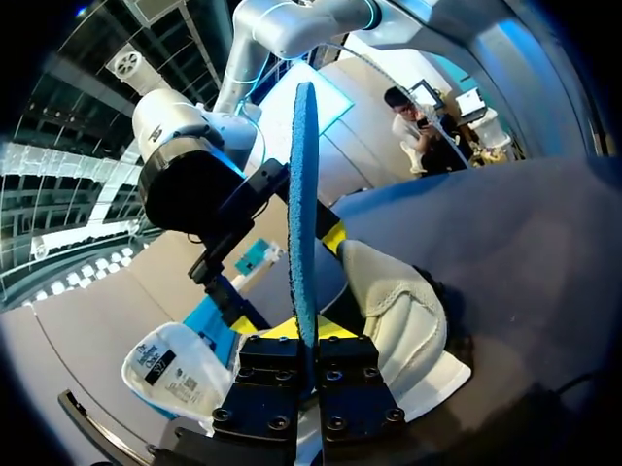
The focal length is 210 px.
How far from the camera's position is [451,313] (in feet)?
0.462

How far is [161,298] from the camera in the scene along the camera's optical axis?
1.950 metres

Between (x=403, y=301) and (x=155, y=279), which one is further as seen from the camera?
(x=155, y=279)

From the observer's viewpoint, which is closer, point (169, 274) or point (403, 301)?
point (403, 301)

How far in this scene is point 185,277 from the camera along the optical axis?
231.4 cm

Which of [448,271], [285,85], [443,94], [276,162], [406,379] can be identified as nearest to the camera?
[406,379]

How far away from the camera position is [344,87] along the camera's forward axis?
1.869m

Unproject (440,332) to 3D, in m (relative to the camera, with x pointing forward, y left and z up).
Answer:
(0.089, -0.074, -0.053)

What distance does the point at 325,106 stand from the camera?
1.500 metres

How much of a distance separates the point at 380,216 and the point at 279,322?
0.318 metres

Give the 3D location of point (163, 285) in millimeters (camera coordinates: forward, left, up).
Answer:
(2048, 1818, -601)

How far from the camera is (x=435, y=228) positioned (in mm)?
251

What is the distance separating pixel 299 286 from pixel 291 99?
6.238 ft

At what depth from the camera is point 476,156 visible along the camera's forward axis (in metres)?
1.556

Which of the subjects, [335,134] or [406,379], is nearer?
[406,379]

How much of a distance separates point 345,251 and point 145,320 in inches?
100.26

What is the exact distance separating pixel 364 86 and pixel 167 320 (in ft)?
12.017

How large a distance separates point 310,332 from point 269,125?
1986mm

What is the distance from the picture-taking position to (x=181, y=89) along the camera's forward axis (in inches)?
127.15

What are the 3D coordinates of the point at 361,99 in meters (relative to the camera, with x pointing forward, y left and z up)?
(1.908, -0.588, 1.579)

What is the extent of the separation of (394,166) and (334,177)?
0.691m

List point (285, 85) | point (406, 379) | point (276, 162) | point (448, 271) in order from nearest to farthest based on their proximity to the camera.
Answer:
point (406, 379), point (276, 162), point (448, 271), point (285, 85)

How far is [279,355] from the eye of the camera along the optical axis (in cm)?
6.8
